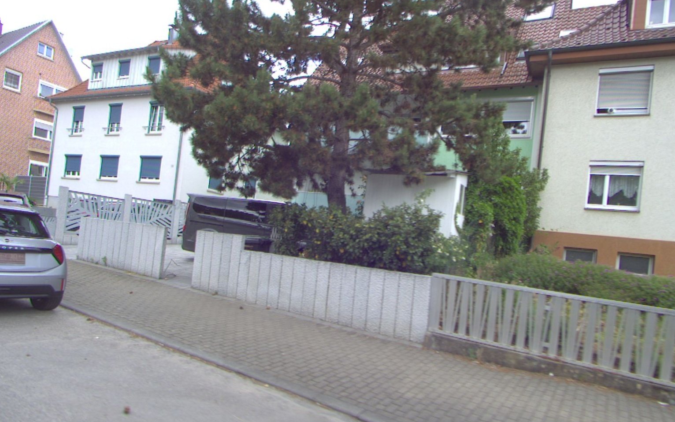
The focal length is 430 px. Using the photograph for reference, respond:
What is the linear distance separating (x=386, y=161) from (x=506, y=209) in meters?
3.92

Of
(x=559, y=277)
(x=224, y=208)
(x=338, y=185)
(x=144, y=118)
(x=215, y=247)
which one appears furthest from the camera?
(x=144, y=118)

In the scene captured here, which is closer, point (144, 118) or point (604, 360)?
point (604, 360)

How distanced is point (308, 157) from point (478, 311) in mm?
3950

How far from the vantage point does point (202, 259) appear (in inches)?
355

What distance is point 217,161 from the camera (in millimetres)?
9274

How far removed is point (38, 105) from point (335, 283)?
35764 mm

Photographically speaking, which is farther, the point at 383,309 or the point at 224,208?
the point at 224,208

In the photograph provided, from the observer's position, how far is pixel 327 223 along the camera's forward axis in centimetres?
799

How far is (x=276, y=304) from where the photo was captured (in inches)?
311

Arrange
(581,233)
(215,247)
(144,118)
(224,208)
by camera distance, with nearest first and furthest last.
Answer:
(215,247) → (224,208) → (581,233) → (144,118)

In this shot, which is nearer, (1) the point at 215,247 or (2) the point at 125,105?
(1) the point at 215,247

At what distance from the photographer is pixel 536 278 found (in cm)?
765

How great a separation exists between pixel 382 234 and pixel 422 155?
171 cm

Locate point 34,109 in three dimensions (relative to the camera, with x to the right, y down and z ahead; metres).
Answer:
(-22.68, -7.23, 33.65)

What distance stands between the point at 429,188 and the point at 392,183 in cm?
80

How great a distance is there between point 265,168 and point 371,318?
403 cm

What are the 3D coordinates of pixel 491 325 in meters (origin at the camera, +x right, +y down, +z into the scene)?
(2.15, 1.54, 5.92)

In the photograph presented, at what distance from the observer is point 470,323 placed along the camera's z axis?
20.5 feet

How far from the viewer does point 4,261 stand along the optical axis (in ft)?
18.1

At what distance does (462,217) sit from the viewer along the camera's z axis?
8868mm

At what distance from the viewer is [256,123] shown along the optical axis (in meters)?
7.49

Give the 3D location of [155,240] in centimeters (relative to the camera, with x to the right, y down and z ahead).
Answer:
(-407, 64, 981)
